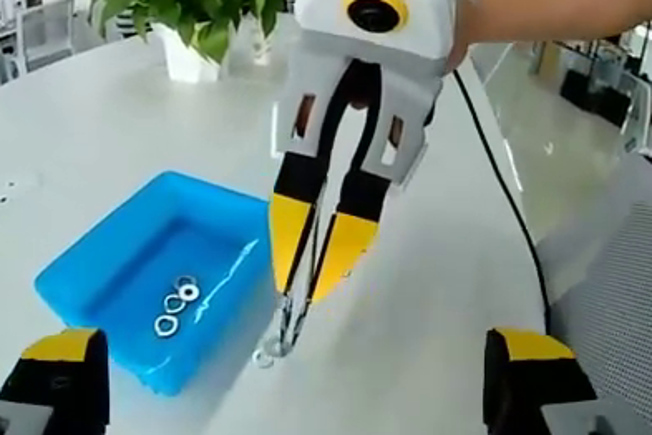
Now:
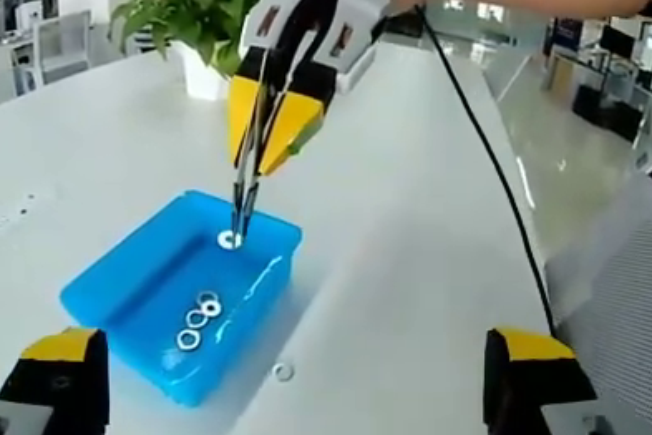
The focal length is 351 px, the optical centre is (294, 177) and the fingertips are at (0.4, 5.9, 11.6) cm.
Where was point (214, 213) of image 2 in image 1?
[190, 194]
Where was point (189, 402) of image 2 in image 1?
[168, 391]
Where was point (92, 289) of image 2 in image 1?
[67, 276]
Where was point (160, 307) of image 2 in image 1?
[136, 293]
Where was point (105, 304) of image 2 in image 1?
[81, 291]
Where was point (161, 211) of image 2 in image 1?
[137, 194]
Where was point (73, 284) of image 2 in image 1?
[48, 270]
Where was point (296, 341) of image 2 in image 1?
[277, 325]
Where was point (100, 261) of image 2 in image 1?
[74, 246]
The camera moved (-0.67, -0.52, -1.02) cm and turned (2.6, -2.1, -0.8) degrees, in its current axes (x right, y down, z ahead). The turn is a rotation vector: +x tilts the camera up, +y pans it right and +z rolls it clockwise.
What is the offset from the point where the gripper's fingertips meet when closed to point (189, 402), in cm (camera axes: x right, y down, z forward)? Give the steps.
In image 1: (168, 391)
Lens distortion: too large to triangulate
Depth: about 18.6 cm
Right of the camera: about -6.7 cm
Down from the camera: about 14.6 cm
From the fingertips = (right, down, depth) - fingertips = (-6.7, 14.6, 18.6) - (0.4, 5.9, 11.6) = (-7.1, 8.7, 7.0) cm
Would closing now pinch that exact spot? no
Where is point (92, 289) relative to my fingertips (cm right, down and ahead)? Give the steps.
In image 1: (67, 276)
Lens distortion: too large to triangulate
Depth: about 22.6 cm
Right of the camera: about -15.4 cm
Down from the camera: about 8.6 cm
From the fingertips = (right, down, depth) - fingertips = (-15.4, 8.6, 22.6) - (0.4, 5.9, 11.6) = (-15.8, 2.7, 11.0) cm
Would closing now pinch that exact spot? no
